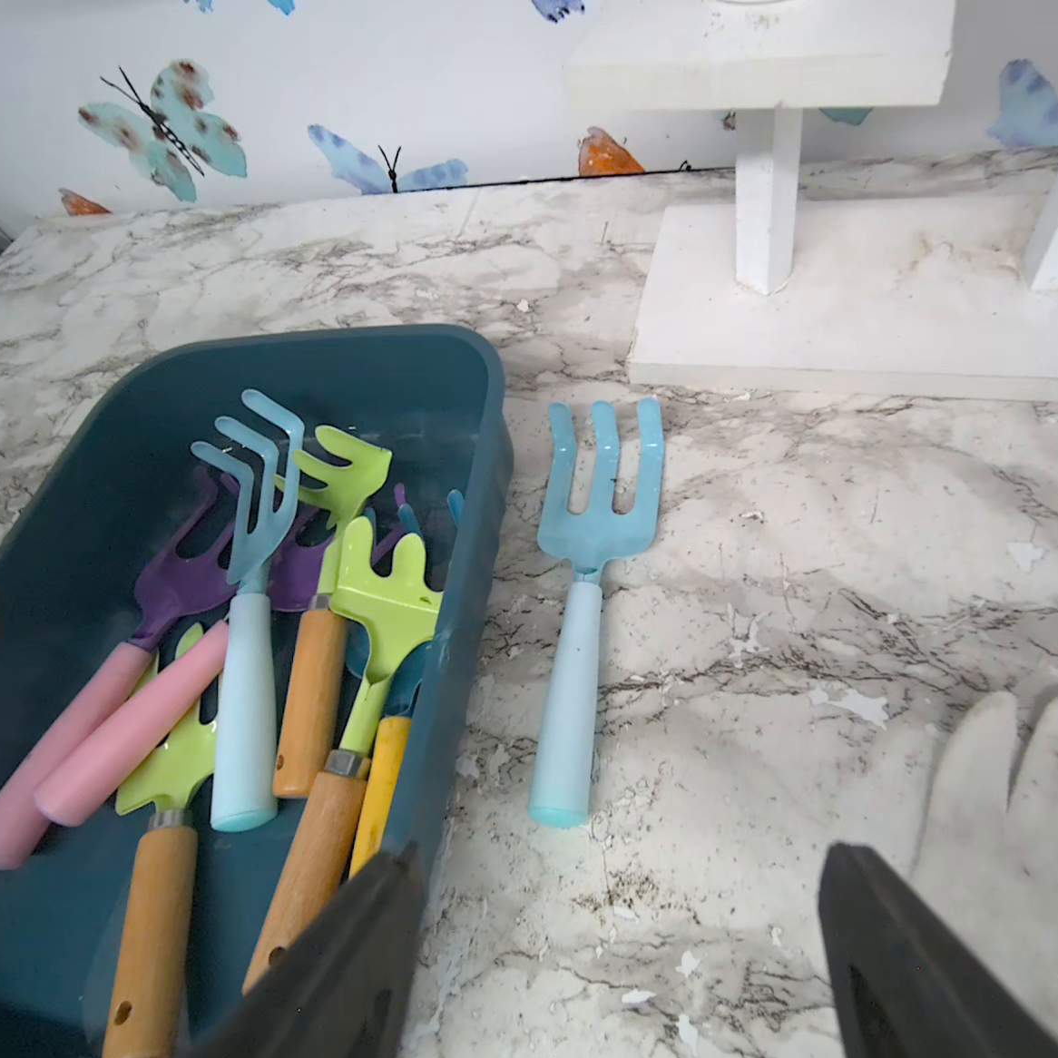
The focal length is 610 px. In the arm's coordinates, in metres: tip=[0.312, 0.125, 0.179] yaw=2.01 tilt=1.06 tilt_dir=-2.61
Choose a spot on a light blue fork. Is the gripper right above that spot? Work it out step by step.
Light blue fork: at (596, 534)
Going straight down, the gripper lands at: (675, 943)
Error right in the image ≈ -0.031 m
Error up in the image ≈ 0.171 m
Image right, in the arm's axes = (cos(yaw), sin(yaw)) = (cos(2.01), sin(2.01)) = (-0.425, 0.905)
Image up, in the arm's axes = (-sin(yaw), cos(yaw)) = (-0.905, -0.425)
Move = error right · image right + error up · image up = -0.031 · (-0.425, 0.905) + 0.171 · (-0.905, -0.425) = (-0.142, -0.101) m
New position = tip + move = (0.312, 0.125) + (-0.142, -0.101) = (0.170, 0.024) m
Length of the move = √((-0.142)² + (-0.101)²) = 0.174 m
Lined up (within 0.02 m)? 0.174 ≥ 0.02, so no
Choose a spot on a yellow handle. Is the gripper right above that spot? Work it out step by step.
Yellow handle: at (155, 927)
Going straight down, the gripper lands at: (675, 943)
Error right in the image ≈ -0.204 m
Error up in the image ≈ 0.003 m
Image right, in the arm's axes = (cos(yaw), sin(yaw)) = (cos(2.01), sin(2.01)) = (-0.425, 0.905)
Image up, in the arm's axes = (-sin(yaw), cos(yaw)) = (-0.905, -0.425)
Move = error right · image right + error up · image up = -0.204 · (-0.425, 0.905) + 0.003 · (-0.905, -0.425) = (0.084, -0.186) m
New position = tip + move = (0.312, 0.125) + (0.084, -0.186) = (0.396, -0.061) m
Length of the move = √(0.084² + (-0.186)²) = 0.204 m
Lined up (within 0.02 m)? 0.204 ≥ 0.02, so no
